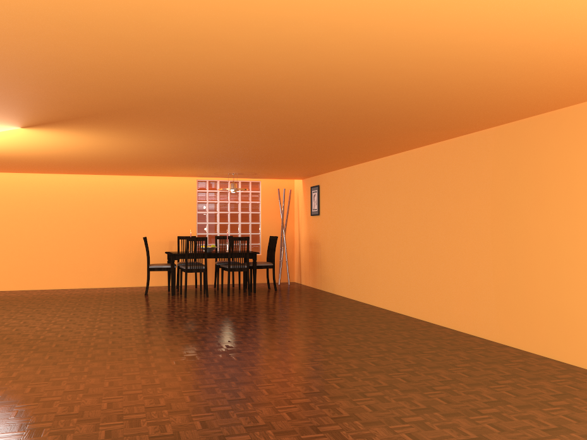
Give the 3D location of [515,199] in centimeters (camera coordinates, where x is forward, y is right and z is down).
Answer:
(425, 168, -15)

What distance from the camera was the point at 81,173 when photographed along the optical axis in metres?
8.09

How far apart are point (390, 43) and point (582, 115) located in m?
1.88

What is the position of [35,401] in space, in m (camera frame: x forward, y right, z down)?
(2.93, -1.35, 0.95)

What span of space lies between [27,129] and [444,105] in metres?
3.24

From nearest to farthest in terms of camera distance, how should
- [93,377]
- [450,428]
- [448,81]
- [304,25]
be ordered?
[304,25], [450,428], [448,81], [93,377]

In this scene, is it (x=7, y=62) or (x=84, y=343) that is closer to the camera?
(x=7, y=62)

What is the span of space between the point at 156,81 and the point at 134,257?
6.16m

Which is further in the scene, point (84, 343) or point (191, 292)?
point (191, 292)

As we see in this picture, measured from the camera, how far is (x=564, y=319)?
12.5 ft

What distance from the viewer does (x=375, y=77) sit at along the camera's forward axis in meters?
3.00

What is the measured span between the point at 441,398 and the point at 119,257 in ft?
22.1

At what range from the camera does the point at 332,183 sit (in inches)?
310

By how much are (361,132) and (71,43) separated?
2.78m

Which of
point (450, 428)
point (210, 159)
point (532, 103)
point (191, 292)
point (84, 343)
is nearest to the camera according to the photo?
point (450, 428)

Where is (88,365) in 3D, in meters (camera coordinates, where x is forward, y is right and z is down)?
(3.70, -1.35, 0.96)

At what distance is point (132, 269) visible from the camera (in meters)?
8.78

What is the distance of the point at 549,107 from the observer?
12.4 ft

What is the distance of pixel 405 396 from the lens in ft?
9.96

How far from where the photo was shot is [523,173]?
4.17 metres

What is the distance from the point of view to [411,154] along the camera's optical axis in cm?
576

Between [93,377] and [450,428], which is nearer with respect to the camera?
[450,428]

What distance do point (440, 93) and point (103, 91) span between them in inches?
79.0
